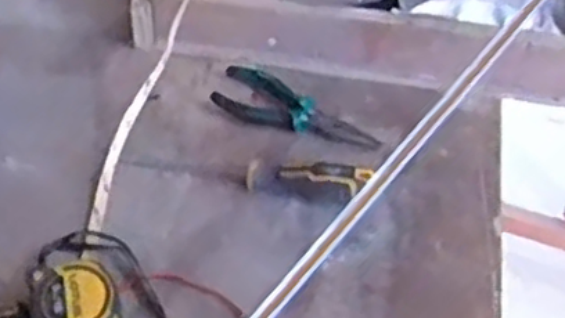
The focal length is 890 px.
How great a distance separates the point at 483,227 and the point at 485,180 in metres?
0.046

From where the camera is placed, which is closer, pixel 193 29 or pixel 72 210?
pixel 72 210

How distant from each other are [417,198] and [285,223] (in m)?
0.118

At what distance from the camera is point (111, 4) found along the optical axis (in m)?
0.898

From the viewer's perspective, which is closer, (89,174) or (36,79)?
(89,174)

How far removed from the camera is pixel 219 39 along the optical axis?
83.1cm

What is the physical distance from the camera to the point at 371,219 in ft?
2.461

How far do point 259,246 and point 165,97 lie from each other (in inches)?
7.15

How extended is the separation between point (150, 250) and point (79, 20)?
295mm

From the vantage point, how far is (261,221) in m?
0.729

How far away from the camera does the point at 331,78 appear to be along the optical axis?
2.762ft

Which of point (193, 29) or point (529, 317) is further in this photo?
point (529, 317)

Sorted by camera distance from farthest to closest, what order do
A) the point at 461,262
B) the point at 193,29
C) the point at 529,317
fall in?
the point at 529,317
the point at 193,29
the point at 461,262

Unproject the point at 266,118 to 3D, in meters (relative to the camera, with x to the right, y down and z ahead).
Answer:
(-0.015, -0.036, 0.792)

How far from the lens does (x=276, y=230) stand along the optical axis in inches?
28.46

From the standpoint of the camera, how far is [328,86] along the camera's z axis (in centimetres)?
85.3

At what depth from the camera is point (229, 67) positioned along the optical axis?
0.827 meters

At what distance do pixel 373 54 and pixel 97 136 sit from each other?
25.9 centimetres

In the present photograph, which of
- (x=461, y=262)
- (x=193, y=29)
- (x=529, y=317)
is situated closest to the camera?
(x=461, y=262)

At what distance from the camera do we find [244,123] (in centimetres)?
79.1

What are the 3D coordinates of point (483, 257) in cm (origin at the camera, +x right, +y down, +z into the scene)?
(15.9, 7.9, 72.5)

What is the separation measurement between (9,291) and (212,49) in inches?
11.77

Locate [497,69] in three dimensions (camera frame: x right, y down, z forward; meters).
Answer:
(0.192, -0.080, 0.822)
